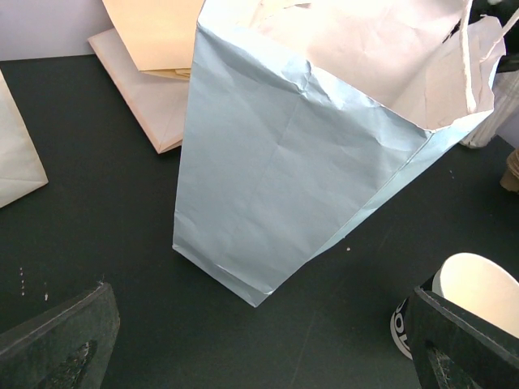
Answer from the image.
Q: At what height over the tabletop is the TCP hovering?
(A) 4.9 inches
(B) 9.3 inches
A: B
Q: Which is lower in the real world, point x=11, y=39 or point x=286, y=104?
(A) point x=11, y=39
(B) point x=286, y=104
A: A
